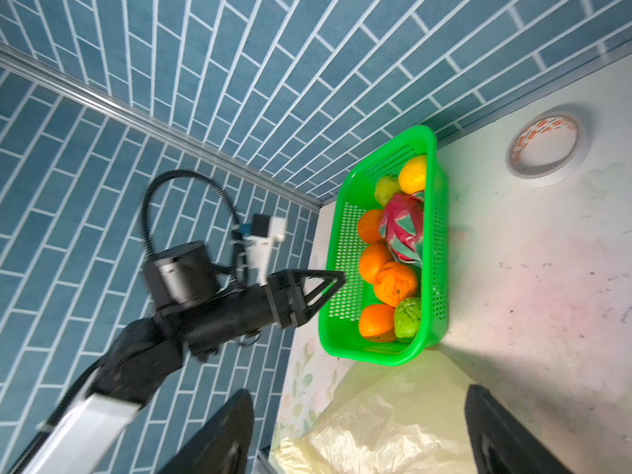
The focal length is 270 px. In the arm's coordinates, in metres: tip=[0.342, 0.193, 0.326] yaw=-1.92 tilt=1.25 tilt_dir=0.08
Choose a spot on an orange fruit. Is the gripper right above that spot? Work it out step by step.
Orange fruit: pixel (376, 318)
Going straight down, the gripper lands at: (600, 420)
Error right in the image ≈ -0.229 m
Error up in the image ≈ 0.142 m
Image right, in the arm's axes = (cos(yaw), sin(yaw)) = (cos(-1.92), sin(-1.92)) = (-0.342, -0.940)
Image up, in the arm's axes = (-sin(yaw), cos(yaw)) = (0.940, -0.342)
Move = error right × image right + error up × image up = -0.229 × (-0.342, -0.940) + 0.142 × (0.940, -0.342) = (0.212, 0.167) m
Goal = tip + move = (0.342, 0.193) + (0.212, 0.167) = (0.554, 0.360) m
Distance to move = √(0.212² + 0.167²) = 0.270 m
Lined up (within 0.02 m)? 0.270 ≥ 0.02, so no
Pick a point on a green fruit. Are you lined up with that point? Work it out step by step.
Green fruit: pixel (408, 313)
Going straight down, the gripper lands at: (600, 420)
Error right in the image ≈ -0.161 m
Error up in the image ≈ 0.131 m
Image right, in the arm's axes = (cos(yaw), sin(yaw)) = (cos(-1.92), sin(-1.92)) = (-0.342, -0.940)
Image up, in the arm's axes = (-sin(yaw), cos(yaw)) = (0.940, -0.342)
Move = error right × image right + error up × image up = -0.161 × (-0.342, -0.940) + 0.131 × (0.940, -0.342) = (0.178, 0.107) m
Goal = tip + move = (0.342, 0.193) + (0.178, 0.107) = (0.520, 0.300) m
Distance to move = √(0.178² + 0.107²) = 0.208 m
Lined up (within 0.02 m)? 0.208 ≥ 0.02, so no
